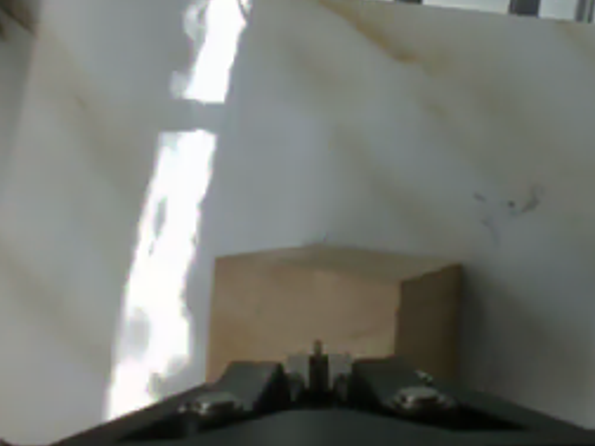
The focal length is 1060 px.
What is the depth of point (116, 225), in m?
0.399
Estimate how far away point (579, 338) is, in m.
0.330
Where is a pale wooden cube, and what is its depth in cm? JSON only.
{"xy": [362, 300], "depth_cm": 29.5}
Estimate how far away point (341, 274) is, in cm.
29.8
